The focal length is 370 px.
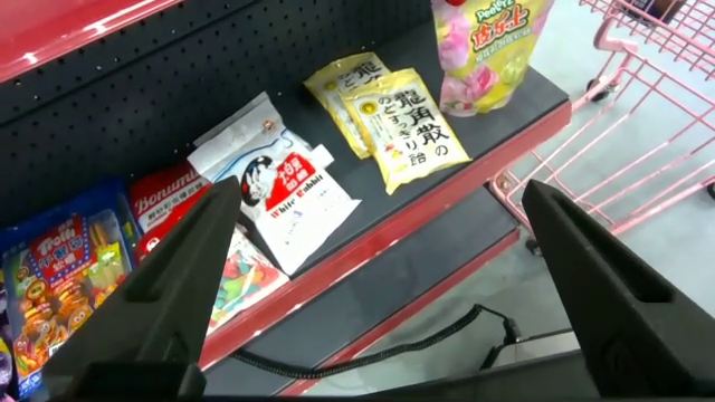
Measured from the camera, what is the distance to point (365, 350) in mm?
863

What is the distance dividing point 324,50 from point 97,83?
1.062 ft

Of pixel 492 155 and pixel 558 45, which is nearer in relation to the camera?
pixel 492 155

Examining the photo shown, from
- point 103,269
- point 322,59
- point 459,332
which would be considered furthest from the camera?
point 459,332

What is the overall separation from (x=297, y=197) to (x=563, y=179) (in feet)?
2.83

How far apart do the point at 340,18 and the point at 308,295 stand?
0.43 metres

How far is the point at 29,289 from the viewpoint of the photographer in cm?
47.2

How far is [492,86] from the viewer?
0.54 m

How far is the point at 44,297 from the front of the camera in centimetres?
46.6

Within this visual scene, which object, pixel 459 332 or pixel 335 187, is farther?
pixel 459 332

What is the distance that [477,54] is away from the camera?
49.1 centimetres

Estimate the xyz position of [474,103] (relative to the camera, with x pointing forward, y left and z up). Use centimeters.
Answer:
(55.2, -17.8, 15.9)

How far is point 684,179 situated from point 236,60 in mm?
1082

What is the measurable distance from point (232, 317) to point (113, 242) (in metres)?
0.20

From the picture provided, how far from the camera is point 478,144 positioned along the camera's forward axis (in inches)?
21.77

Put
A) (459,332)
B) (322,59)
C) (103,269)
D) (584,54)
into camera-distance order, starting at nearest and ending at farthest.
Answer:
(103,269) < (322,59) < (459,332) < (584,54)

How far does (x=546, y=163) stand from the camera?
1.00 metres

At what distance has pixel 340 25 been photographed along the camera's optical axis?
1.914ft

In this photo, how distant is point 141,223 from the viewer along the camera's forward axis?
1.725ft

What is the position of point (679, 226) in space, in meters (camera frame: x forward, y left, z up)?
(0.919, -0.814, -0.042)

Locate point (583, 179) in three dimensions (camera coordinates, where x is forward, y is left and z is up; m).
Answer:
(1.023, -0.638, 0.084)

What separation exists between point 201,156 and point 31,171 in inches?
8.69

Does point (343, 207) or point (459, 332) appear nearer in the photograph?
point (343, 207)
